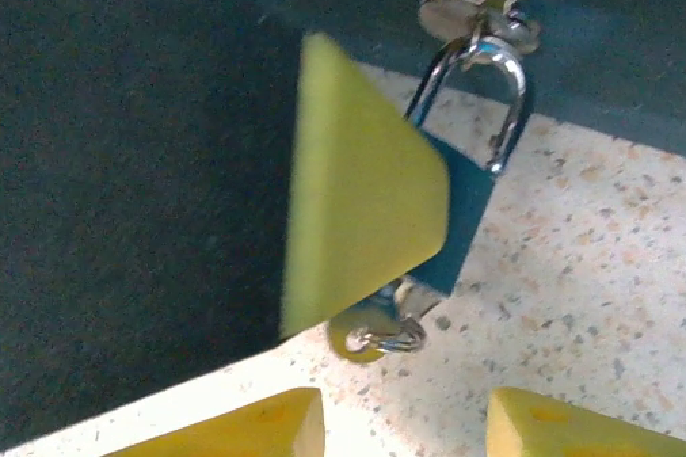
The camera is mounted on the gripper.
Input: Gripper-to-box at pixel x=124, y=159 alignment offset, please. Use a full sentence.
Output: Before approaching the box at pixel x=124, y=159, the arm must first move 2.7 cm to the left and 5.5 cm up.
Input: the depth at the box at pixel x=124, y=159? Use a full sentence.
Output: The camera sees the box at pixel x=124, y=159 at a depth of 4.9 cm.
